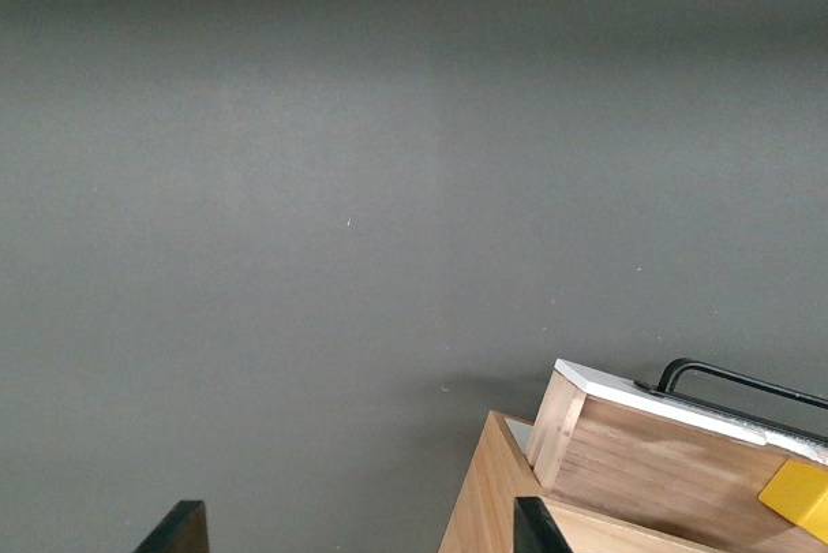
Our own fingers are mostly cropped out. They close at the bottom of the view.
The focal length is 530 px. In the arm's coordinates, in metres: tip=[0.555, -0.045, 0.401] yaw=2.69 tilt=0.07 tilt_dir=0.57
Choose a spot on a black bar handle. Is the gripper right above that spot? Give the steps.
Black bar handle: at (678, 367)
Going straight down, the gripper lands at: (399, 336)
Offset right in the picture ≈ 0.222 m
Offset up in the picture ≈ -0.004 m
Picture right, in the arm's axes = (cos(yaw), sin(yaw)) = (cos(2.69), sin(2.69)) = (-0.900, 0.436)
Picture up, in the arm's axes = (-sin(yaw), cos(yaw)) = (-0.436, -0.900)
Move = offset right × picture right + offset up × picture up = 0.222 × (-0.900, 0.436) + (-0.004) × (-0.436, -0.900) = (-0.198, 0.100) m
Goal = tip + move = (0.555, -0.045) + (-0.198, 0.100) = (0.357, 0.055) m
Distance to move = √((-0.198)² + 0.100²) = 0.222 m
Lined up (within 0.02 m)? 0.222 ≥ 0.02, so no
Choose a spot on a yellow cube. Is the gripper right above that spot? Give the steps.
Yellow cube: at (795, 492)
Going straight down, the gripper lands at: (399, 336)
Offset right in the picture ≈ 0.328 m
Offset up in the picture ≈ -0.113 m
Picture right, in the arm's axes = (cos(yaw), sin(yaw)) = (cos(2.69), sin(2.69)) = (-0.900, 0.436)
Picture up, in the arm's axes = (-sin(yaw), cos(yaw)) = (-0.436, -0.900)
Move = offset right × picture right + offset up × picture up = 0.328 × (-0.900, 0.436) + (-0.113) × (-0.436, -0.900) = (-0.246, 0.245) m
Goal = tip + move = (0.555, -0.045) + (-0.246, 0.245) = (0.309, 0.200) m
Distance to move = √((-0.246)² + 0.245²) = 0.347 m
Lined up (within 0.02 m)? 0.347 ≥ 0.02, so no
